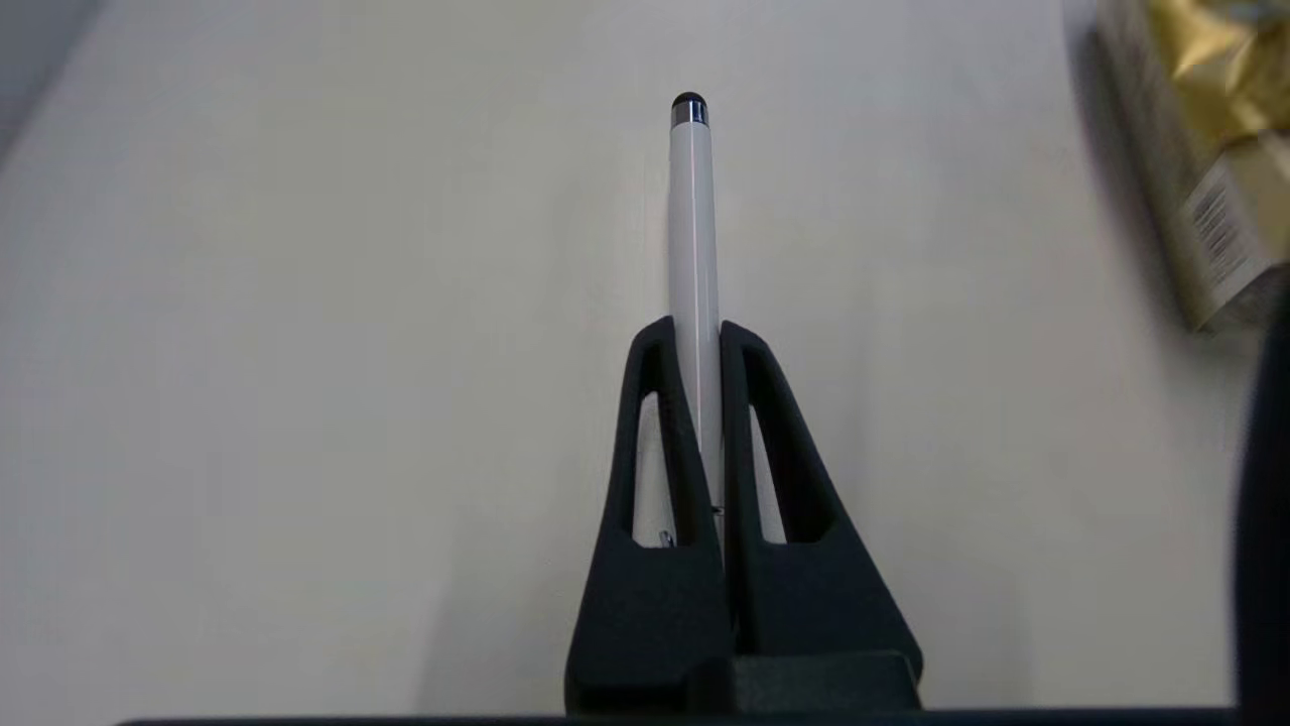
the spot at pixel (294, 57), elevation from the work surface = 0.0 cm.
